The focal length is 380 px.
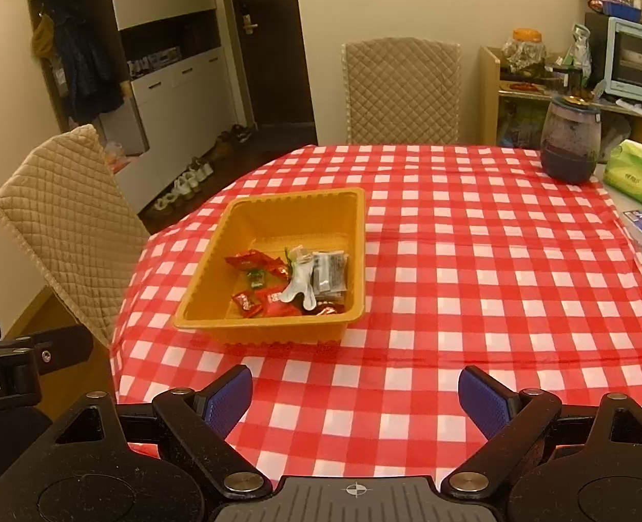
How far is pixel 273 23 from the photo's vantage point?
283.6cm

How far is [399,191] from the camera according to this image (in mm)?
677

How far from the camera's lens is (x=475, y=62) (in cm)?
131.2

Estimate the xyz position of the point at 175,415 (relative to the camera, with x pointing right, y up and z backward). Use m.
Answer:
(-0.034, -0.035, -0.079)

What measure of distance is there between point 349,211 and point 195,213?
330 mm

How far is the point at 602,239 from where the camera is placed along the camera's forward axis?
0.48 metres

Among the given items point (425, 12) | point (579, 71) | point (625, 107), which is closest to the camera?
point (625, 107)

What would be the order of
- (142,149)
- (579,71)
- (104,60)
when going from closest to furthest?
(579,71) < (104,60) < (142,149)

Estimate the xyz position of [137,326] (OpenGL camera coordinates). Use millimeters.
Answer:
(-264, -89, -499)

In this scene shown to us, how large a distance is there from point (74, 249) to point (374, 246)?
0.84 meters

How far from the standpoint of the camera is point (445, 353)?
391 mm

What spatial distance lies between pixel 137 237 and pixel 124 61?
1534 millimetres

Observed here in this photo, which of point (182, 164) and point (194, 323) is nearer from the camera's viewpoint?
point (194, 323)

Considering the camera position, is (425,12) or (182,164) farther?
(182,164)

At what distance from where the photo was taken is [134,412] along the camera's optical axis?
0.271ft

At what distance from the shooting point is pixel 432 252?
52.6cm

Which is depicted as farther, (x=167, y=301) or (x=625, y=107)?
(x=625, y=107)

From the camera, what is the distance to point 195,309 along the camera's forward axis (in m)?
0.44

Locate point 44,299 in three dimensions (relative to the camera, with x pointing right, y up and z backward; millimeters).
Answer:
(-1719, -210, -1907)

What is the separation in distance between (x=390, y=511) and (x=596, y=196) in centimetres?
76.0

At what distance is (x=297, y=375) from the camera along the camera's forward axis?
400mm

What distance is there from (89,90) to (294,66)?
1.80m

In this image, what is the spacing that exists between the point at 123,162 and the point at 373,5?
1.74 metres
